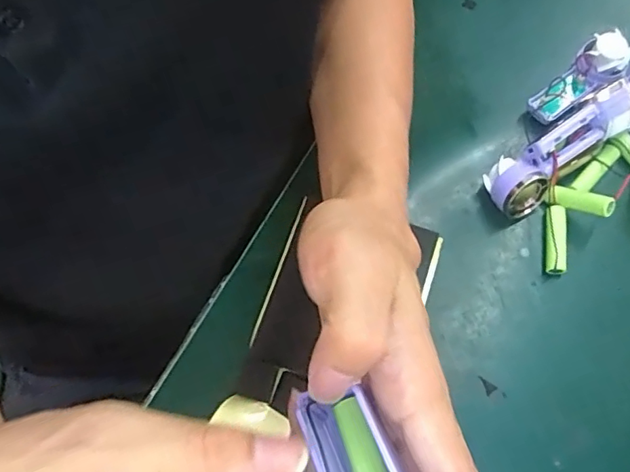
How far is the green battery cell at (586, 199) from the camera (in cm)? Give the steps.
Opposite edges: (548, 194), (615, 208)
Physical size: about 4.9 cm
Size in the image = sqrt((615 - 548)^2 + (208 - 194)^2) = 68 px
Focal length: about 540 px
Depth = focal length * physical size / size in the image = 540 * 4.9 / 68 = 38.9 cm
